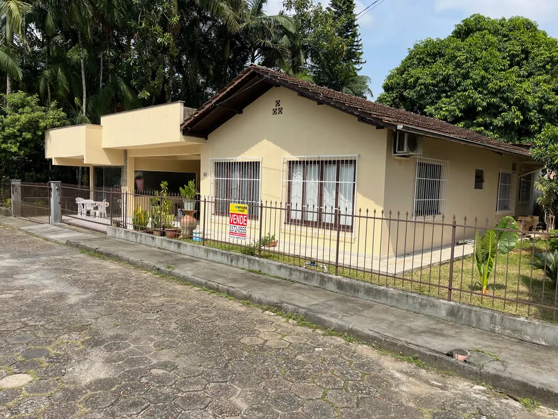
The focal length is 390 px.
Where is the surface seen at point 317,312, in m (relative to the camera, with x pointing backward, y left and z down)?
(-5.22, -0.51, 1.38)

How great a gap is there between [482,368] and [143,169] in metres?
13.6

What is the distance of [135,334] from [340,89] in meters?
22.0

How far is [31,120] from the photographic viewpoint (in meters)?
15.7

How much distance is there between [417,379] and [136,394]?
2.59 metres

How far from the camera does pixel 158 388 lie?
342 centimetres

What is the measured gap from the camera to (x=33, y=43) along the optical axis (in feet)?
64.2

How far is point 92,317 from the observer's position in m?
5.11

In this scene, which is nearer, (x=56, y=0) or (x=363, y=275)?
(x=363, y=275)

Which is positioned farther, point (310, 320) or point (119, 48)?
point (119, 48)

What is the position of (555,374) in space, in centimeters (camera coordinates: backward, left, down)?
(-369, -262, 156)

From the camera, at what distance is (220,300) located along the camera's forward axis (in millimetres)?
6043

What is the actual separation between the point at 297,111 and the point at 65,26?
1337 cm

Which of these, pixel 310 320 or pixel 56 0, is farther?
pixel 56 0

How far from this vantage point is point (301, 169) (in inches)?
367

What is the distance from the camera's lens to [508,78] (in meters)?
15.2

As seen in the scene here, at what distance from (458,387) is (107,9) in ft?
61.4

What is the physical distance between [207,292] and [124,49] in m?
18.0

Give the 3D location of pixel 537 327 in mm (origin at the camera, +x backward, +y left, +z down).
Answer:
(-4383, -2905, 1325)

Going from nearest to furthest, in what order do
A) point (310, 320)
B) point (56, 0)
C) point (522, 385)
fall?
point (522, 385) → point (310, 320) → point (56, 0)

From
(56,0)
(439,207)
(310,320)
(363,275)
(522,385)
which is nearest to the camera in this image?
(522,385)

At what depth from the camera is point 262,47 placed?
21125 millimetres

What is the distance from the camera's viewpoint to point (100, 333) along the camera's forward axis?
15.0 ft
